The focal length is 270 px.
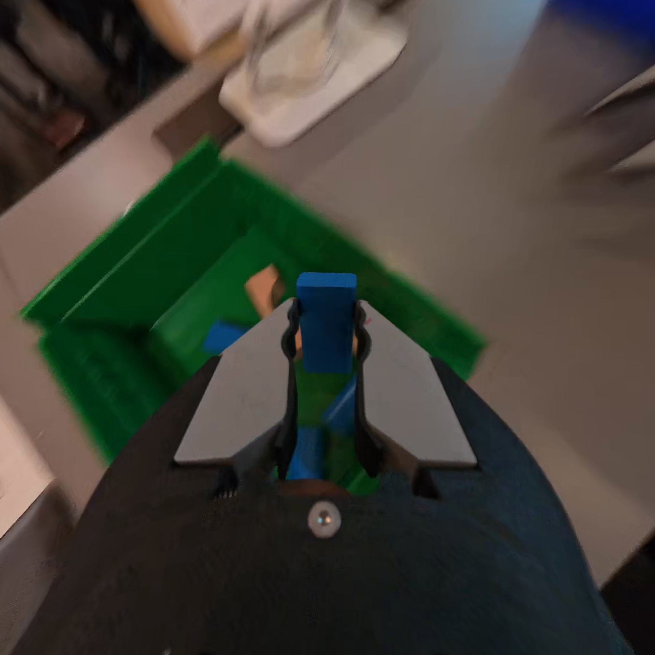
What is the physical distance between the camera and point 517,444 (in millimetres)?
67

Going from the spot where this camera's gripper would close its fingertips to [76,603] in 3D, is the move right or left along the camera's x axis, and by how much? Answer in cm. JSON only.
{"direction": "left", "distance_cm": 3.9}

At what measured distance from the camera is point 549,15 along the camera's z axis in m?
0.34

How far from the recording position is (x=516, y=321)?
259mm

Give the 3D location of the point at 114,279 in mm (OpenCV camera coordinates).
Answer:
(-197, -44, 255)

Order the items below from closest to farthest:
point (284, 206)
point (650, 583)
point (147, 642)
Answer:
point (147, 642) < point (284, 206) < point (650, 583)

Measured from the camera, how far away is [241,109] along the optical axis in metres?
0.39

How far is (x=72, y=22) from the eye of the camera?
113.4 centimetres

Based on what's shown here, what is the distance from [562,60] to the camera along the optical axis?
0.32 metres

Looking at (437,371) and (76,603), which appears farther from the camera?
(437,371)

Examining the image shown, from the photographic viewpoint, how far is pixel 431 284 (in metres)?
0.28

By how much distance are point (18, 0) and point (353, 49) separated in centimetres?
385.8

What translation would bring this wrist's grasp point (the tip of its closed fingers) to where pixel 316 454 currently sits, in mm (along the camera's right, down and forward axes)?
(-9, 121, 77)

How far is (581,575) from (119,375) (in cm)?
30.3

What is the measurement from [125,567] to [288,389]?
0.05 metres

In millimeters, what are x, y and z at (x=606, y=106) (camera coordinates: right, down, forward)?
(228, -181, 224)

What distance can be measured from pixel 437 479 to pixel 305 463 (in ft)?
0.62

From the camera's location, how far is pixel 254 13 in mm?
227

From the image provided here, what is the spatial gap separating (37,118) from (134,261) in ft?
8.07

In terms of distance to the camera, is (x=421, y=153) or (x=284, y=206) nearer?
(x=284, y=206)

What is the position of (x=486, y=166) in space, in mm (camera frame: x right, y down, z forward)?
(177, -179, 305)

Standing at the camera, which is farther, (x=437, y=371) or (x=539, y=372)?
(x=539, y=372)

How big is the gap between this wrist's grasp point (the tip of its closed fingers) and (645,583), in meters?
0.39

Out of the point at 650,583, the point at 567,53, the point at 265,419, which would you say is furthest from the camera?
the point at 567,53

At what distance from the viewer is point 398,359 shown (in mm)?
93

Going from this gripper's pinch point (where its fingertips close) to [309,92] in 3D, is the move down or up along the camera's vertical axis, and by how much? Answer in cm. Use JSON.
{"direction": "up", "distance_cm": 30.5}

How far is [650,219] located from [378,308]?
0.926 ft
